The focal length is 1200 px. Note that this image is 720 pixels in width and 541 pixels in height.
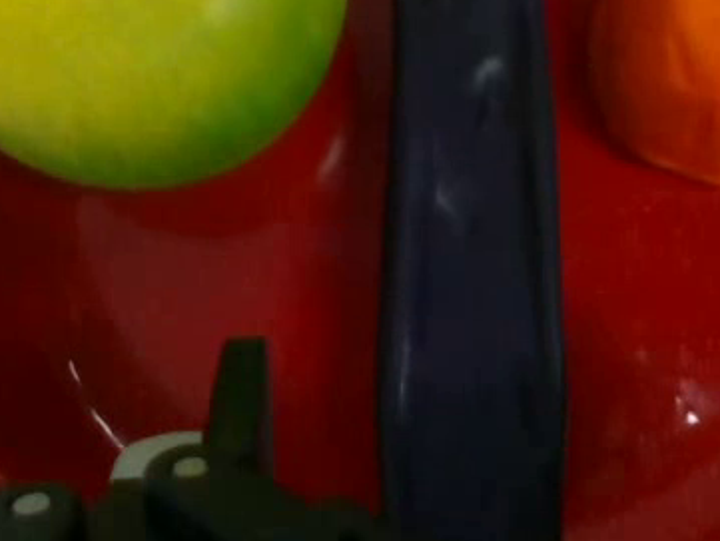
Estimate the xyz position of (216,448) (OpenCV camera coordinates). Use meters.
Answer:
(-0.017, 0.021, 0.142)

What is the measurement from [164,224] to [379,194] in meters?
0.049

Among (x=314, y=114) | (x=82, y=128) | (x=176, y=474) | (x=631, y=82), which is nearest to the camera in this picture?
(x=176, y=474)

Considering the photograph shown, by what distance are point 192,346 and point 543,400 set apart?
0.272 ft

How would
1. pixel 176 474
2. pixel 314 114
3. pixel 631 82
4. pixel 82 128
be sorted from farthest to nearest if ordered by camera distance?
pixel 314 114 → pixel 631 82 → pixel 82 128 → pixel 176 474

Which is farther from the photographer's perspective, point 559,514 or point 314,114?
point 314,114

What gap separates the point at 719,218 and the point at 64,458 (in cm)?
15.0

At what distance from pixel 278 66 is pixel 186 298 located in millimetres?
69

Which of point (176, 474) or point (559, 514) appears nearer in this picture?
point (176, 474)

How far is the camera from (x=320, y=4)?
0.740 ft

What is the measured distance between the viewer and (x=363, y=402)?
26.5 cm

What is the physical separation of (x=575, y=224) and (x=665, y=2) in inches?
2.28

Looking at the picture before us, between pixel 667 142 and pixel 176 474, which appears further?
pixel 667 142

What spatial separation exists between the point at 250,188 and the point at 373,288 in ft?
0.119

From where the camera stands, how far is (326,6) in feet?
0.748

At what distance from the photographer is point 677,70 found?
0.754 ft

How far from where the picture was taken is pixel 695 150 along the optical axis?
246 millimetres

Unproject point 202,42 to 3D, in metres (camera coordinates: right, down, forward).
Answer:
(-0.028, -0.040, 0.212)

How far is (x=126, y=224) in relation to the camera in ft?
0.892

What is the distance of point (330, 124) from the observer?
0.901 feet

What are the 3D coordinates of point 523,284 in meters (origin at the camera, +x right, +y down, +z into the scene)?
(0.031, 0.003, 0.228)

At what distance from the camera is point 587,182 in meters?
0.270

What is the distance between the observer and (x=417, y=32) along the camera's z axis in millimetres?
239
